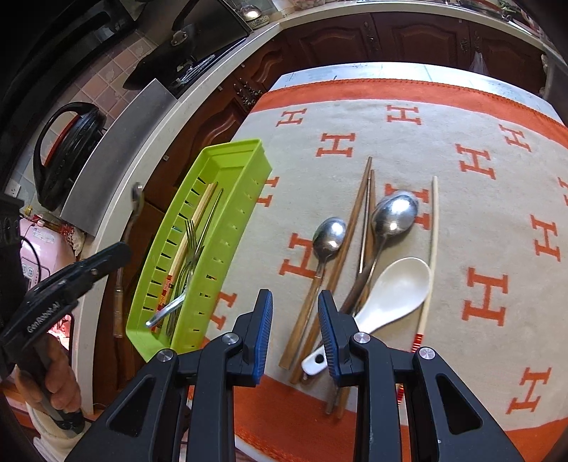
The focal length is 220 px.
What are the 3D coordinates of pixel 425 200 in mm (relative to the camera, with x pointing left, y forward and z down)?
(-127, 180, -42)

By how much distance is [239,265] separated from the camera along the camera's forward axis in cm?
23.7

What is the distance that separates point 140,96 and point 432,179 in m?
0.535

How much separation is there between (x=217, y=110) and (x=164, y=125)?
0.558 ft

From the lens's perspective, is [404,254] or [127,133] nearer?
[404,254]

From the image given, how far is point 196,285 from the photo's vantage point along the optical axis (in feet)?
0.659

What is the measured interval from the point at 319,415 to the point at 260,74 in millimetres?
812

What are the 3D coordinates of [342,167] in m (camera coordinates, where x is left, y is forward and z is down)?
(-0.056, 0.233, -0.087)

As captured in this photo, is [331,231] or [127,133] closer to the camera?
[331,231]

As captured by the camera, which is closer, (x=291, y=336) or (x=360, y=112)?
(x=291, y=336)

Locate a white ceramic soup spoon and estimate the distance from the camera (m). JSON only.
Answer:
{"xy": [390, 295], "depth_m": 0.162}

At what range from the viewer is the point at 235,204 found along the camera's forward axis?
0.227 meters

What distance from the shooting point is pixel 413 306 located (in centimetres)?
14.7

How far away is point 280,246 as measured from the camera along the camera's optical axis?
0.738 feet

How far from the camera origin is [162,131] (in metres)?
0.320

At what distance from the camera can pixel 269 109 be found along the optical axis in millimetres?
349

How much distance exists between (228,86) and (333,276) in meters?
0.552

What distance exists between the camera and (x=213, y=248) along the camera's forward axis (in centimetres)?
21.3
